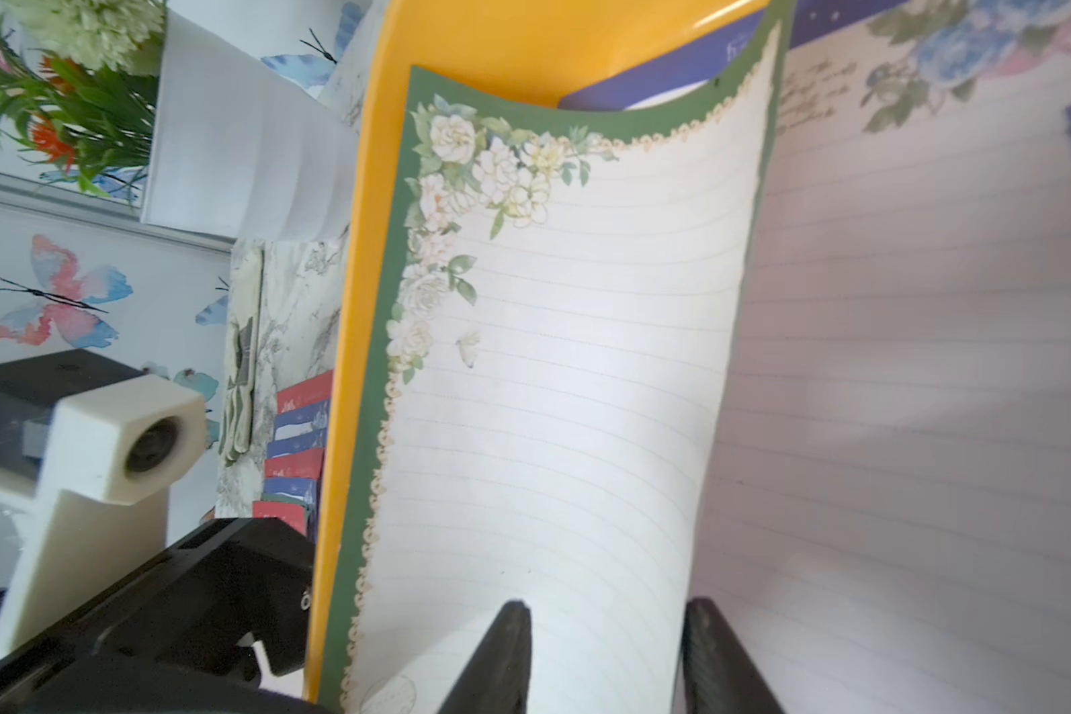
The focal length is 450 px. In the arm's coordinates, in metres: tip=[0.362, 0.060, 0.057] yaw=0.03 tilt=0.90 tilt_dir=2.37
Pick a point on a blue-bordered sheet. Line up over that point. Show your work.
Blue-bordered sheet: at (959, 389)
Where the gripper would land: (696, 583)
Offset right in the image ≈ 0.061 m
Offset up in the image ≈ 0.047 m
Image right, in the arm's axes = (cos(yaw), sin(yaw)) = (cos(0.03), sin(0.03)) = (1.000, 0.030)
Image up, in the arm's axes = (-sin(yaw), cos(yaw)) = (-0.030, 1.000)
Move = offset right * image right + offset up * image up = 0.061 * (1.000, 0.030) + 0.047 * (-0.030, 1.000) = (0.060, 0.049) m
New position = tip + move = (0.362, 0.060) + (0.060, 0.049) = (0.422, 0.109) m
Distance to move = sqrt(0.060^2 + 0.049^2) = 0.077 m
Lined up before moving (within 0.02 m)? 0.077 >= 0.02, so no
